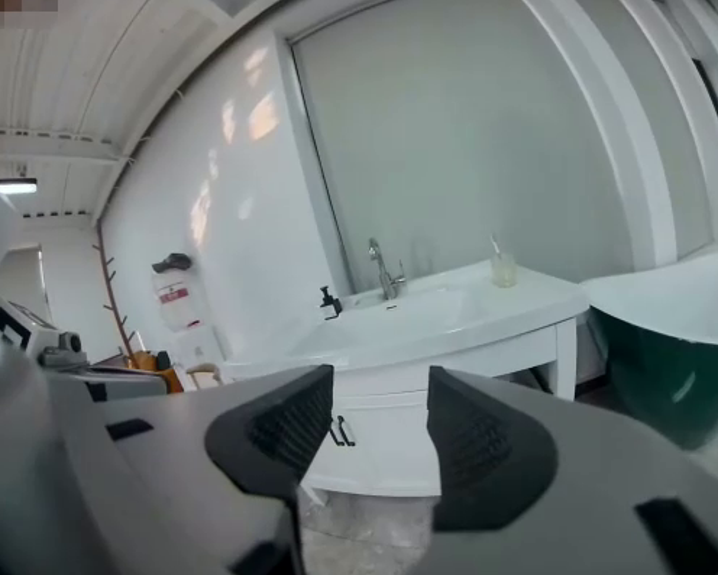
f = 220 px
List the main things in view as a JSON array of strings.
["gripper jaws", "white vanity cabinet", "sink", "faucet", "black pump bottle", "clear cup", "toothbrush", "large mirror-like panel", "green and white tub", "wooden rack", "ceiling light"]
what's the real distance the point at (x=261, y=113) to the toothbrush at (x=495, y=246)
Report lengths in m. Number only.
1.364
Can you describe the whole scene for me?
This is a bright, mostly white room seen from just behind the two dark jaws of a gripper. A white vanity with a sink and a metal faucet stands ahead under a large mirror-like panel, with a tub that is green outside and white inside to the right. On the left are a wall-mounted dark object, a wooden rack and some equipment.
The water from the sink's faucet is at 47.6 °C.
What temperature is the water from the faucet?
The water from the faucet is at 47.6 °C.
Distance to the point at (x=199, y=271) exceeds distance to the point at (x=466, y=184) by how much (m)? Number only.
0.526
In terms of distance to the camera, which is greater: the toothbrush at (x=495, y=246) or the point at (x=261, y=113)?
point at (x=261, y=113)
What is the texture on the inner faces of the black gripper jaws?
They have a fine, raised grid-like texture.
